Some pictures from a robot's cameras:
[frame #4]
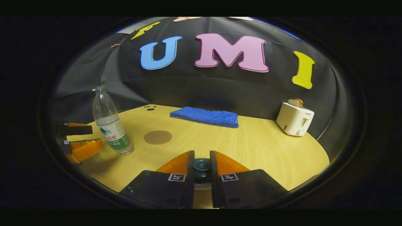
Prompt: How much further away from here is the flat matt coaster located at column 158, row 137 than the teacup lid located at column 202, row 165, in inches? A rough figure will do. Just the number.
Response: 8

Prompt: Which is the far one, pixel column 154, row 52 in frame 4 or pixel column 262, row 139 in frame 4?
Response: pixel column 154, row 52 in frame 4

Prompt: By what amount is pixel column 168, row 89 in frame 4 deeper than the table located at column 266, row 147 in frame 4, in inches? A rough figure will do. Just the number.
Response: 14

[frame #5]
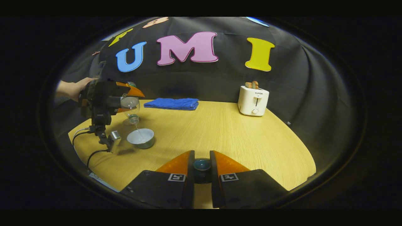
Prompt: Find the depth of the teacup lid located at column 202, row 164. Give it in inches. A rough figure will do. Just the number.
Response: 5

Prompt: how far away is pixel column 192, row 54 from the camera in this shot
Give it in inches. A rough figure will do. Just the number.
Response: 19

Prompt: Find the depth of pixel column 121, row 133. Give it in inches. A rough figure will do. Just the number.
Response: 13

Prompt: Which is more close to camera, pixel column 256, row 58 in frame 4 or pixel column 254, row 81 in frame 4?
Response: pixel column 256, row 58 in frame 4

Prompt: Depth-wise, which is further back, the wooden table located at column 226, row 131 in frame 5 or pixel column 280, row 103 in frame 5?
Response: pixel column 280, row 103 in frame 5

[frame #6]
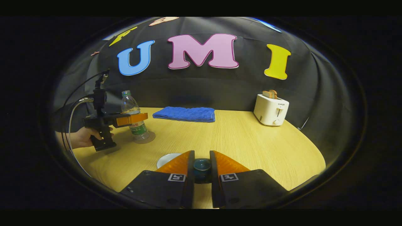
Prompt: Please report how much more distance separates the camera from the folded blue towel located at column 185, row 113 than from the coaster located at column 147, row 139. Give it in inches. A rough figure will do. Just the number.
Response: 8

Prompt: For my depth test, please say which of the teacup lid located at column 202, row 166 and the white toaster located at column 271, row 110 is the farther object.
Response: white toaster

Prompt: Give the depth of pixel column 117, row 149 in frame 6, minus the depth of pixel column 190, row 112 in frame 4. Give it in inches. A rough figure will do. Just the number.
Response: -10

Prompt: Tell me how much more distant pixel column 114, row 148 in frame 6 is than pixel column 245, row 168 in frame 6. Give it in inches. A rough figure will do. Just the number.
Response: 7

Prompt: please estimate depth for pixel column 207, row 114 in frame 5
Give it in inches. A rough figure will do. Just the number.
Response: 20

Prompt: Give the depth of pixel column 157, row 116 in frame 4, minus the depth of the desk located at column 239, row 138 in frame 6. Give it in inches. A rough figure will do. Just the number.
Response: 6

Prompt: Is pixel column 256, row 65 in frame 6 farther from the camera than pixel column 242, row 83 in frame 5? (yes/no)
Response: no

